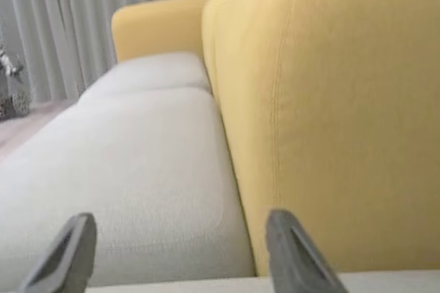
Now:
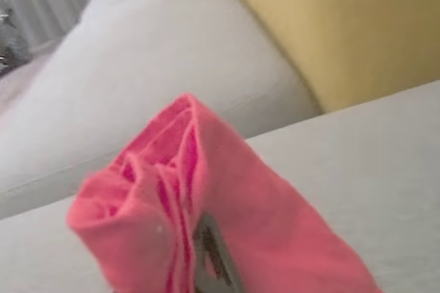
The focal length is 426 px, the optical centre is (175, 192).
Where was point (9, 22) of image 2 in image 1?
[16, 77]
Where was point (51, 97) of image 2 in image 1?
[18, 179]
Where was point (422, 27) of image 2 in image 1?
[342, 220]
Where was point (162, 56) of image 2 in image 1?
[128, 170]
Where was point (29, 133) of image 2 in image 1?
out of view
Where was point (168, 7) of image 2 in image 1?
[153, 118]
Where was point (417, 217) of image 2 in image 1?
out of view
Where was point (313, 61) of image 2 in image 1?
[253, 217]
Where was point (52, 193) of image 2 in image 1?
out of view
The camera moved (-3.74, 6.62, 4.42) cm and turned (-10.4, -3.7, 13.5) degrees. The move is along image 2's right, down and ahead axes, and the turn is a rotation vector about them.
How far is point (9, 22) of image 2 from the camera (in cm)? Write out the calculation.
Match in image 1: (16, 77)
Lens distortion: small
Corrected for the turn = (16, 77) rotated by (10.4, 3.7, -13.5) degrees = (6, 33)
Disparity in y = 33 − 22 = 11 px
Pixels from centre = 33 − 192 = -159 px
Depth = (focal length × move down − pixels from centre × move ahead) ÷ disparity = (426 × 6.62 − (-159) × 4.42) ÷ 11 = (2820.12 − (-702.78)) ÷ 11 = 3522.9 ÷ 11 = 320.3 cm
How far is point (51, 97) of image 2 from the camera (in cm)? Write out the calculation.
Match in image 1: (18, 179)
Lens distortion: small
Corrected for the turn = (18, 179) rotated by (10.4, 3.7, -13.5) degrees = (39, 136)
Disparity in y = 136 − 97 = 39 px
Pixels from centre = 136 − 192 = -56 px
Depth = (focal length × move down − pixels from centre × move ahead) ÷ disparity = (426 × 6.62 − (-56) × 4.42) ÷ 39 = (2820.12 − (-247.52)) ÷ 39 = 3067.64 ÷ 39 = 78.7 cm
